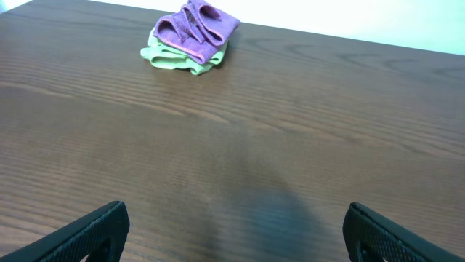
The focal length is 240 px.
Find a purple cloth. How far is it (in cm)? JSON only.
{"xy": [196, 30], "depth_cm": 36.3}
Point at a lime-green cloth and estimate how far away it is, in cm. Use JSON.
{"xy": [167, 58], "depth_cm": 37.8}
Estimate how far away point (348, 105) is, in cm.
37.3
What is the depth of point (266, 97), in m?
0.368
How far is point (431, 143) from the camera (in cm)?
32.9
